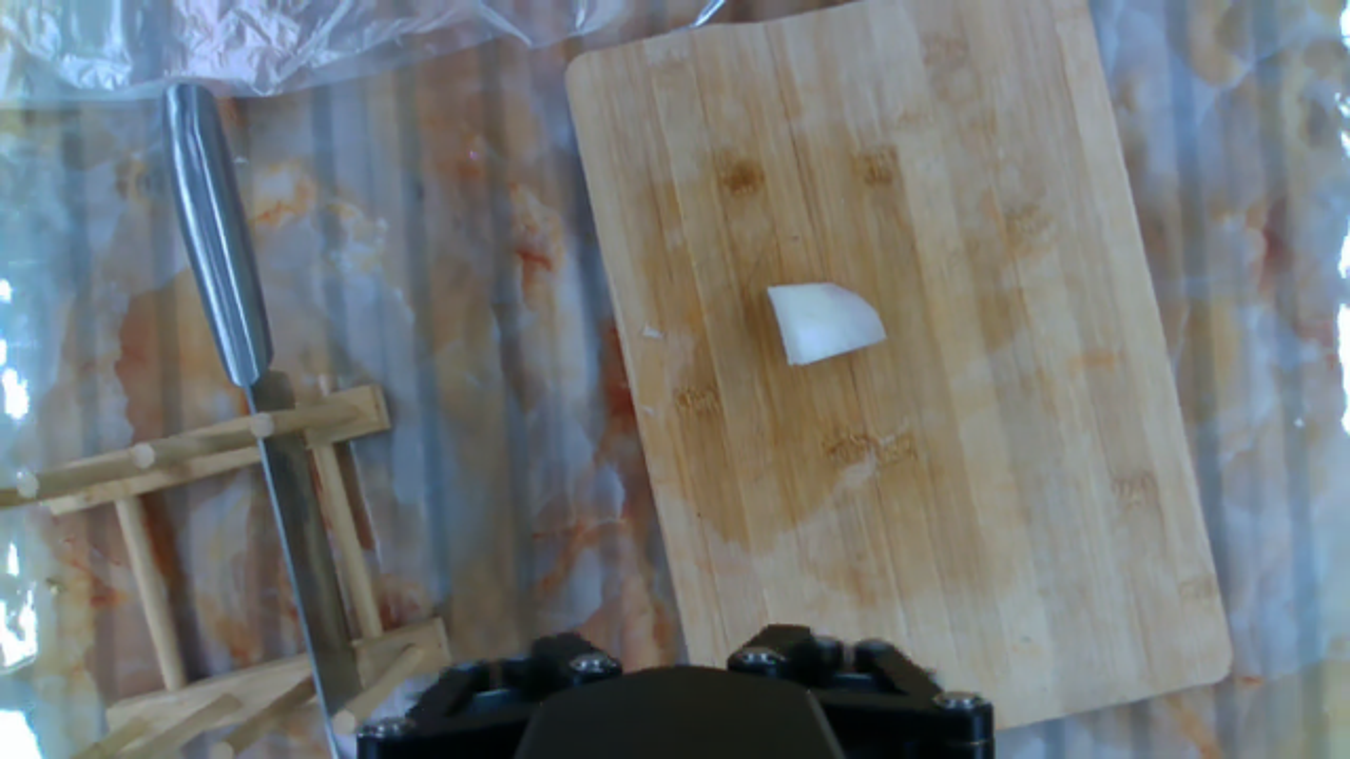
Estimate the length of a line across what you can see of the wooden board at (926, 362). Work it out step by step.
True size ≈ 23.2 cm
Edges: (639, 425), (1156, 312)
Size in the image = sqrt((1156 - 639)^2 + (425 - 312)^2) = 529 px
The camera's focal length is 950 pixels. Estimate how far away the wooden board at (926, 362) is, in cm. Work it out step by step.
Depth = focal length * true size / size in the image = 950 * 23.2 / 529 = 41.7 cm
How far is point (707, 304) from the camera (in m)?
0.419
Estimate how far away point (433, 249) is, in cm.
43.9
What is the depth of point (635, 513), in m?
0.436
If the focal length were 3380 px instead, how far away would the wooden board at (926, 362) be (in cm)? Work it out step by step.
Depth = focal length * true size / size in the image = 3380 * 23.2 / 529 = 148.2 cm
